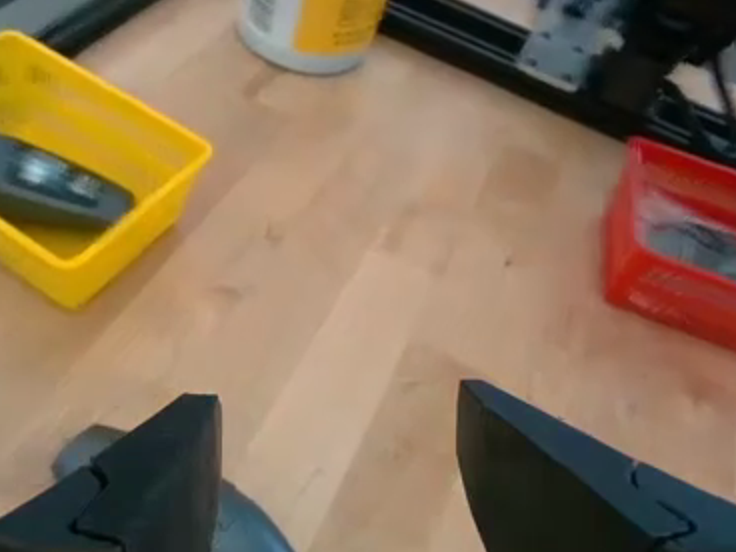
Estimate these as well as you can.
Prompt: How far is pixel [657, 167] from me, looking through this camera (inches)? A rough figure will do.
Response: 19 in

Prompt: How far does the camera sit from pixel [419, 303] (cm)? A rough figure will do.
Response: 39 cm

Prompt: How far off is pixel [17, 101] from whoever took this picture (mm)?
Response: 376 mm

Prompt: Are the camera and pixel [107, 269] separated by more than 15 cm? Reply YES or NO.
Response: YES

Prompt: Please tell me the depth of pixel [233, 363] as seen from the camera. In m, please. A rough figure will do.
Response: 0.33 m

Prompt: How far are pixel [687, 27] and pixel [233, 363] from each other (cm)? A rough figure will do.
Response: 40 cm

